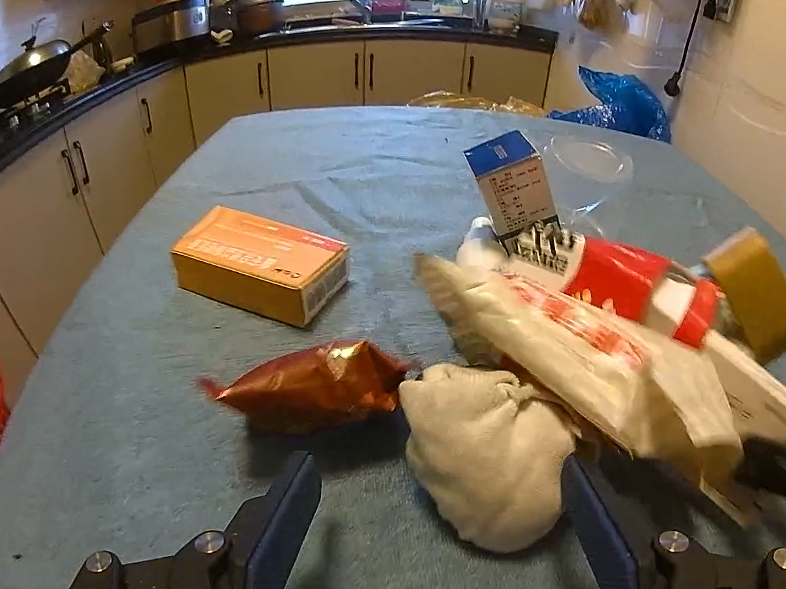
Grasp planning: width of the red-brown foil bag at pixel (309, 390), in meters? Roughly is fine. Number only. 0.03
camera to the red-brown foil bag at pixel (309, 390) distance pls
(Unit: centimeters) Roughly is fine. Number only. 13
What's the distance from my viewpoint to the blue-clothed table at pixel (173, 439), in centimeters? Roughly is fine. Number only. 14
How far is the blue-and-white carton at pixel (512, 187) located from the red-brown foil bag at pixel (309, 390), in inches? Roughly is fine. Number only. 5
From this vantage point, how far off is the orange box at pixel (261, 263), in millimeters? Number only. 191
